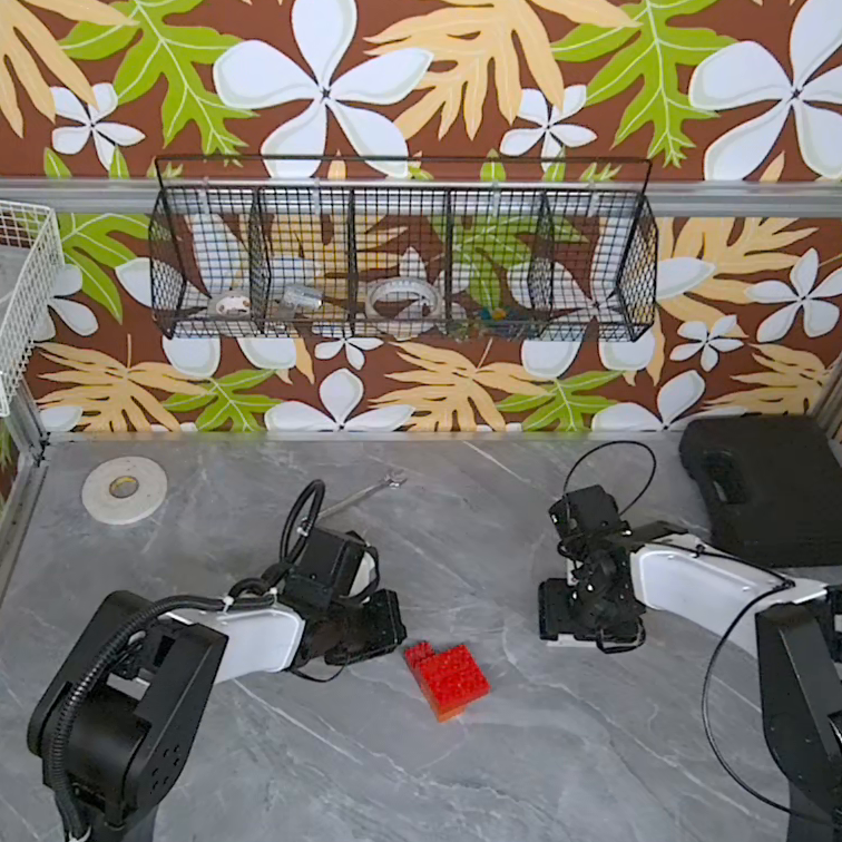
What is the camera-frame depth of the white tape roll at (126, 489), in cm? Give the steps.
Real span: about 12.7 cm
Edges: (81, 489), (170, 489)
Apparent span = 170 - 81 = 89 px
Focal length: about 820 px
Depth = focal length * real span / apparent span = 820 * 12.7 / 89 = 117.0 cm
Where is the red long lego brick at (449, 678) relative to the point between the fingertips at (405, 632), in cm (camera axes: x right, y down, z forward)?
4.9, 4.6, -6.0
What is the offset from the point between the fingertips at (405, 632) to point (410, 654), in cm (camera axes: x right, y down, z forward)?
0.5, 2.4, -2.1
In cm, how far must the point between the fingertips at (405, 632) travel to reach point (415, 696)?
8.4
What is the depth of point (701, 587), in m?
0.651
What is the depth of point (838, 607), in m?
0.581
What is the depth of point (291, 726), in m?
0.938
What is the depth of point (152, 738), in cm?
52.5
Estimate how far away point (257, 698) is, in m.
0.965
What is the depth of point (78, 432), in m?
1.264
